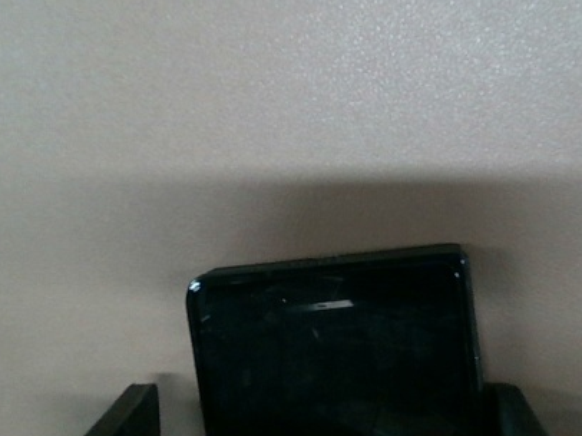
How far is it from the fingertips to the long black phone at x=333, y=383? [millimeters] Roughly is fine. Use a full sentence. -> The distance from the fingertips to the long black phone at x=333, y=383 is 37 millimeters.
